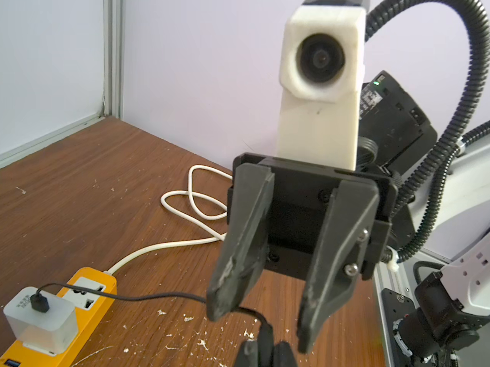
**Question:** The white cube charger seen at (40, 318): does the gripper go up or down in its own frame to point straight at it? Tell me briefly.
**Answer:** It's down.

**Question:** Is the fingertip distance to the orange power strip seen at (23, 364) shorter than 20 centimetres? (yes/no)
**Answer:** no

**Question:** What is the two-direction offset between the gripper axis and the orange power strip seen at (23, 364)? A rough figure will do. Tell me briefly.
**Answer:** Move 9 inches left and 6 inches down.

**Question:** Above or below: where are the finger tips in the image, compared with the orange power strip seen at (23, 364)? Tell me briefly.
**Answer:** In the image, the finger tips are above the orange power strip seen at (23, 364).

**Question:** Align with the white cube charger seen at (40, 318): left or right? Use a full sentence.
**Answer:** In this image, the white cube charger seen at (40, 318) sits on the gripper's left.

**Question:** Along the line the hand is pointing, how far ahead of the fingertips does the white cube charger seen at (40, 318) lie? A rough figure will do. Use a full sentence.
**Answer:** Counting only the direction the gripper points, the white cube charger seen at (40, 318) is ahead of the jaw tips by 4 inches.

